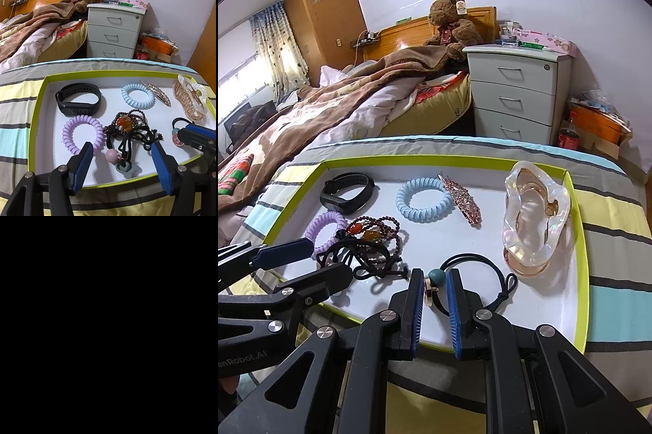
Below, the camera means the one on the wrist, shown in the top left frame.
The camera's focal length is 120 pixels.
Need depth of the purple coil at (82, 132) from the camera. 15.1 centimetres
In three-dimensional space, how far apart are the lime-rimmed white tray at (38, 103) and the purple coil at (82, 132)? 7.0 centimetres
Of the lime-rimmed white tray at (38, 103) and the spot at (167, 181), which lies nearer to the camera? the spot at (167, 181)
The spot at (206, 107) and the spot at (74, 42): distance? 85.1 centimetres
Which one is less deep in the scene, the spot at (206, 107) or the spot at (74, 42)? the spot at (206, 107)
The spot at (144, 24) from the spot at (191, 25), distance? 50.6 centimetres
